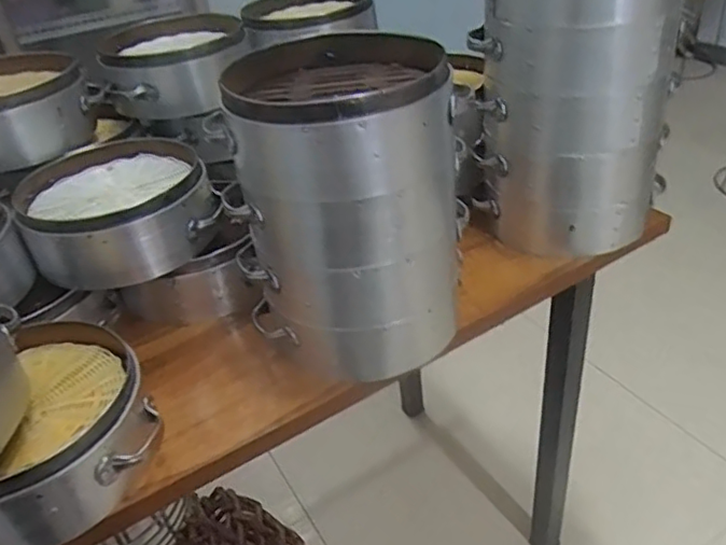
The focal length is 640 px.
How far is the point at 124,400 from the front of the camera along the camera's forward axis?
1.633ft

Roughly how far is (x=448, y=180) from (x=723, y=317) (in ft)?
4.709

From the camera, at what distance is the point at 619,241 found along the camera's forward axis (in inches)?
28.81

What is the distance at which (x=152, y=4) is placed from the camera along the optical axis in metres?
2.125

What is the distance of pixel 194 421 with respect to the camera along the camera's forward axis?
0.557 m

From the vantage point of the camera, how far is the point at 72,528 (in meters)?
0.476

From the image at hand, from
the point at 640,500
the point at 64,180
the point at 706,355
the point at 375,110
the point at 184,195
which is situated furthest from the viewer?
the point at 706,355

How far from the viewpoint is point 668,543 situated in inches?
45.86

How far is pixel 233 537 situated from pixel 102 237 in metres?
0.443

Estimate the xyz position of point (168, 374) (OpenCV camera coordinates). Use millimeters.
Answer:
(-190, 100, 622)

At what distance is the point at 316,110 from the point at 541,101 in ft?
1.056

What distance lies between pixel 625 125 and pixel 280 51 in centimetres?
35.9

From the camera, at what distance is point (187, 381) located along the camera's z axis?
61.1 cm

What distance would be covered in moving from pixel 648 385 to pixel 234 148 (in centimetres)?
132.5

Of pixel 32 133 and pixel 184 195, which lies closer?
pixel 184 195

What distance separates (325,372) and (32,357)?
0.864 ft

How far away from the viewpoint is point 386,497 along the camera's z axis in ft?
4.328

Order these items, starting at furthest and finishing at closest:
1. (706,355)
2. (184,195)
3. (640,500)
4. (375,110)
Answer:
(706,355), (640,500), (184,195), (375,110)

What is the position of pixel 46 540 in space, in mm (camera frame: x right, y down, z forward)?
(-233, 197, 469)

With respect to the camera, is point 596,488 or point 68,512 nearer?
point 68,512

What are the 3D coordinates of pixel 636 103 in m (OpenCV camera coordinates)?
(0.275, -0.170, 0.641)

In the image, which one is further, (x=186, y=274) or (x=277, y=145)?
(x=186, y=274)

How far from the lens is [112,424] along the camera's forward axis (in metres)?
0.483
